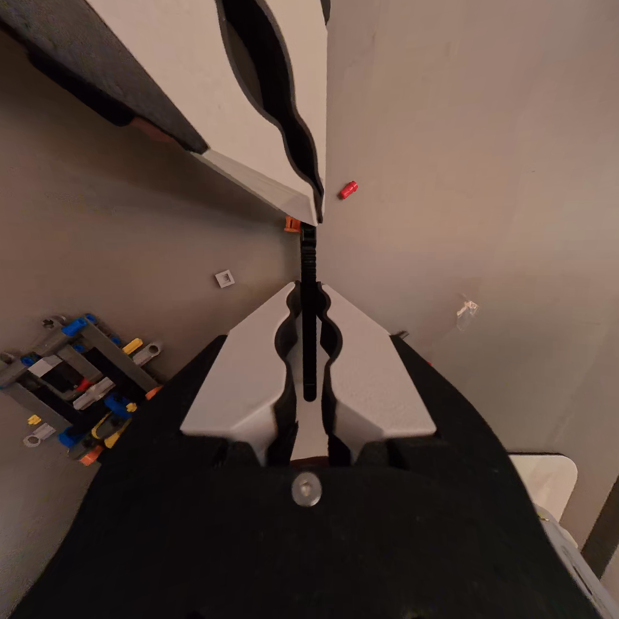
If you measured from the camera, would the point at (276, 162) or the point at (572, 17) be closer?
Comparing the point at (276, 162) with the point at (572, 17), the nearer to the camera is the point at (276, 162).

What's the length of the vector from the black axle at (308, 261) to the point at (276, 162)?
A straight line from the black axle at (308, 261) to the point at (276, 162) would be 2.2 inches long.

The black axle at (308, 261) — depth?
Along the camera's viewing axis, the black axle at (308, 261) is 5.5 inches out.

distance camera the point at (602, 601)
The distance from the camera to the point at (602, 601) is 6.1 inches.

How far away from the viewer does the point at (432, 94) sit?
The range from the camera to the point at (432, 94) is 5.7 inches.

the point at (89, 173) or the point at (452, 133) nearer to camera
Looking at the point at (89, 173) and the point at (452, 133), the camera sits closer to the point at (89, 173).

Please tell me the depth of the point at (192, 199) as seen from the camera.
The point at (192, 199) has a depth from the camera of 5.4 inches.

Find the distance between the point at (602, 601) and the point at (89, 173).
The 3D distance between the point at (602, 601) and the point at (89, 173) comes to 14.7 inches.

